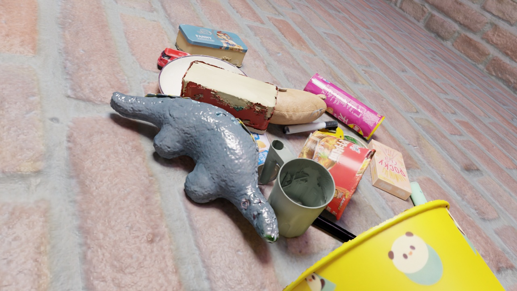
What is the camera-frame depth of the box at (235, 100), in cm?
66.2
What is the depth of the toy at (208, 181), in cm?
58.2
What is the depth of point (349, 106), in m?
0.922
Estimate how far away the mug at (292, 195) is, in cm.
56.5
